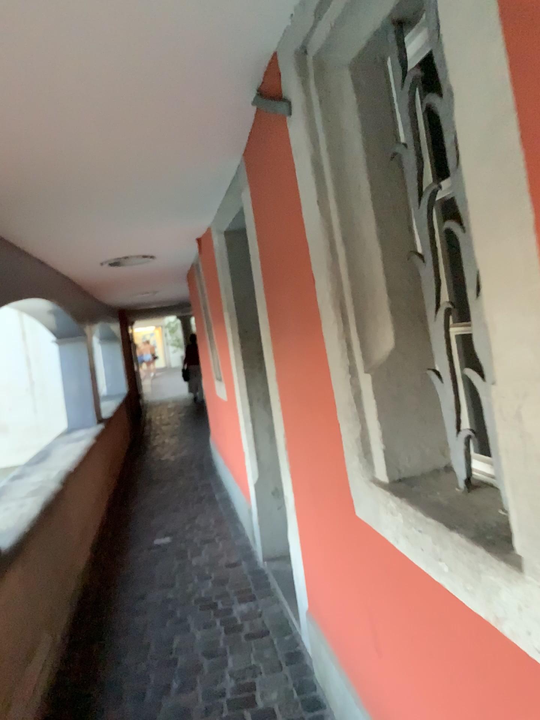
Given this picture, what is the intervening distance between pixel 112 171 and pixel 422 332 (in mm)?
1381

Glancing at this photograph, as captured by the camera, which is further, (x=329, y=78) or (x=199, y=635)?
(x=199, y=635)

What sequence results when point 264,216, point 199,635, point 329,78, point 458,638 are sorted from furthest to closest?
point 199,635, point 264,216, point 329,78, point 458,638

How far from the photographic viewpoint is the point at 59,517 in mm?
3105

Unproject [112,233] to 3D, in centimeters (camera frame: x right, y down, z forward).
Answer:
(-85, -65, 330)

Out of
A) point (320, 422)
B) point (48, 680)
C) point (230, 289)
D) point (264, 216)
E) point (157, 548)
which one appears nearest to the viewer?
point (320, 422)

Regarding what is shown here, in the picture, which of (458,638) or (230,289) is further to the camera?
(230,289)

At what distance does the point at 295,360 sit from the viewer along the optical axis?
73.3 inches

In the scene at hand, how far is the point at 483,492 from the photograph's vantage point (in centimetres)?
116

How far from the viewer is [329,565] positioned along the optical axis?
1886mm

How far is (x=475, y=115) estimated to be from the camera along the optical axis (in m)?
0.73

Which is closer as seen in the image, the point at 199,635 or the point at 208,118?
the point at 208,118

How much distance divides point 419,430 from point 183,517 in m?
3.37

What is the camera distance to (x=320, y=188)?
138cm

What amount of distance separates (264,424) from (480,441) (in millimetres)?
1993

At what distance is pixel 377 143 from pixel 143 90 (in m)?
0.64

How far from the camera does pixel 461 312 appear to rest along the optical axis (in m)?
1.15

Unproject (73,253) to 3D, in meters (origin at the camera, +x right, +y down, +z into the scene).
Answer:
(-1.22, -0.62, 3.79)

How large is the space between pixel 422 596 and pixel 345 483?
0.39 m

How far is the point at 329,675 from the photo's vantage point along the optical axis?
2.14m

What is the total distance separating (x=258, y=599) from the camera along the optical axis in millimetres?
3014

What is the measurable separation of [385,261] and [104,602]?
265 cm

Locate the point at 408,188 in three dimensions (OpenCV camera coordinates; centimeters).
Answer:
(29, -34, 124)
